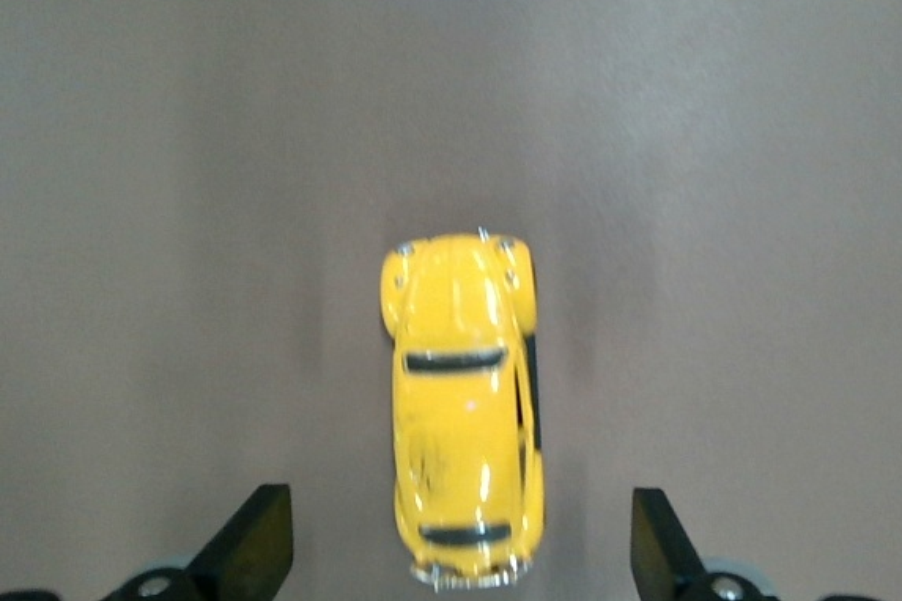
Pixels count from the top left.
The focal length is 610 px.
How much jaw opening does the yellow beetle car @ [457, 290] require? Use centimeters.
4.0 cm or so.
